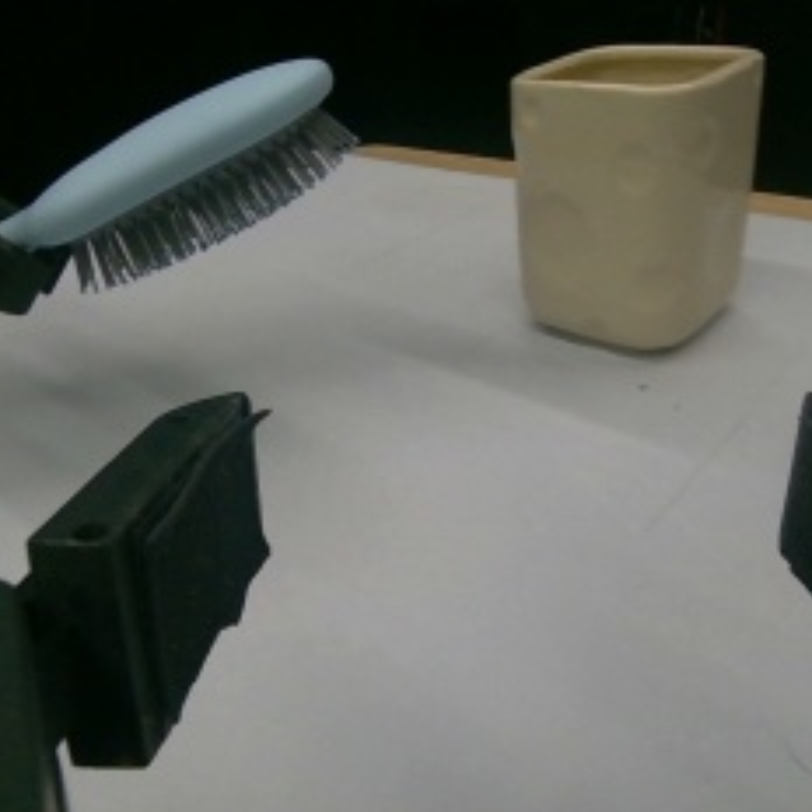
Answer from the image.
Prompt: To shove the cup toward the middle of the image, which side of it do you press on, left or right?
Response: right

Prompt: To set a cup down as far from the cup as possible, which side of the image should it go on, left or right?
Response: left

